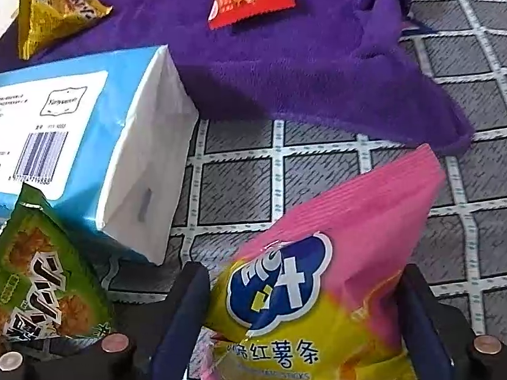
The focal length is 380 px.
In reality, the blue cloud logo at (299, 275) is 0.020 m wide.
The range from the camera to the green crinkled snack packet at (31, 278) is 0.109 m.
